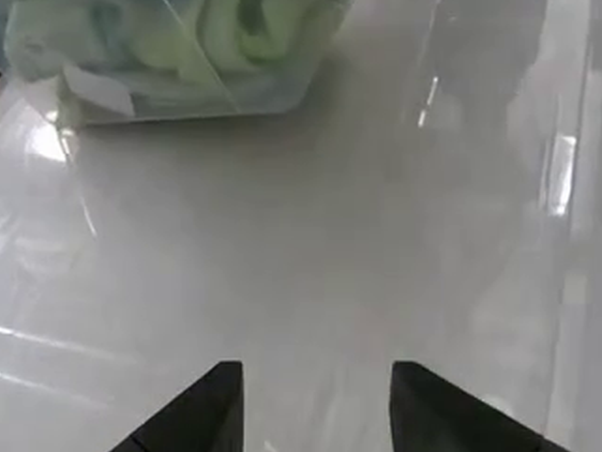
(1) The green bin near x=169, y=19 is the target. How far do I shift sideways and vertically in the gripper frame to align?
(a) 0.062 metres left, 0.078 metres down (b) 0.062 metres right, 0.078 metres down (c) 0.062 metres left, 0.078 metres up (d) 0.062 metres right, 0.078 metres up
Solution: c
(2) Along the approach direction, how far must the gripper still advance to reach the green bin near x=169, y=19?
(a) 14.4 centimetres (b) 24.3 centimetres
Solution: b
